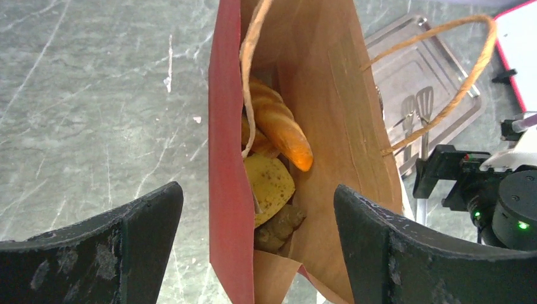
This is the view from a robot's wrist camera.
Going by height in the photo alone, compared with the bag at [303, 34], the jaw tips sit lower.
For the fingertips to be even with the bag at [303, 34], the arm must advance 23.0 centimetres.
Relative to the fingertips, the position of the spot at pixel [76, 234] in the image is lower.
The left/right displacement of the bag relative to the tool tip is 4.5 centimetres right.
